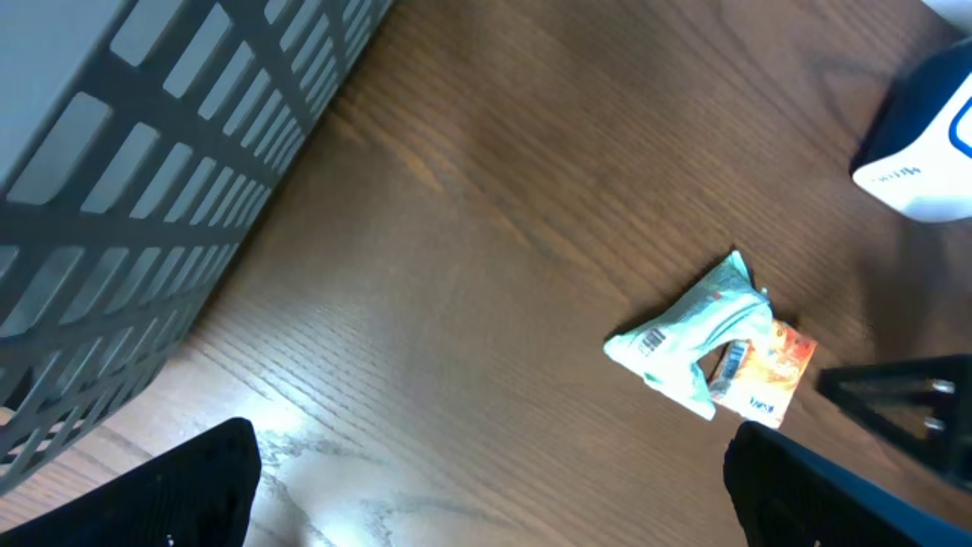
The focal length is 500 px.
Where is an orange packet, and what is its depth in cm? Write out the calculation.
Pixel: (757, 374)
Edge pixels: (740, 414), (784, 324)
Size in pixels = √((784 - 740)² + (414 - 324)²) = 100 px
Real size ≈ 7.4 cm
Distance = focal length × real size / size in pixels = 500 × 7.4 / 100 = 37.0 cm
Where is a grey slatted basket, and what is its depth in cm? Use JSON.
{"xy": [137, 187], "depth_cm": 14.3}
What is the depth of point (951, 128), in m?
0.337
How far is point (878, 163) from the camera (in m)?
0.372
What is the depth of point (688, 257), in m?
0.380
